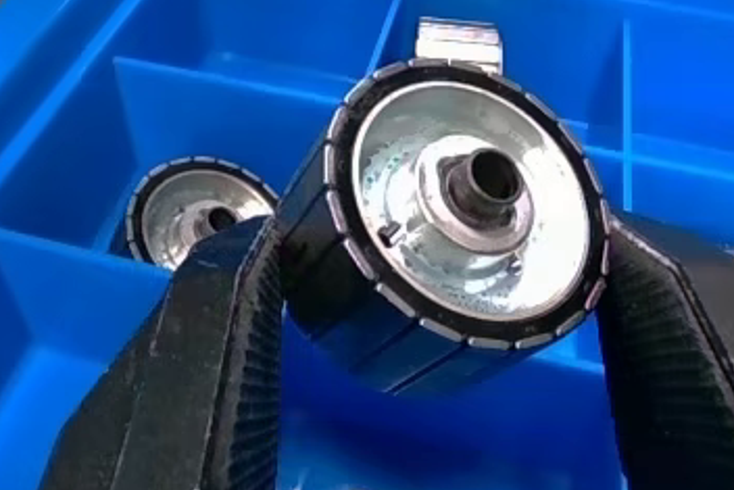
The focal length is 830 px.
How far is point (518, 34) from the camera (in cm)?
18.8
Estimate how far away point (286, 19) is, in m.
0.20
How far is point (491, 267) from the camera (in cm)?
8.5
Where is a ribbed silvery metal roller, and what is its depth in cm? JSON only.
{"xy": [443, 222], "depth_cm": 8.6}
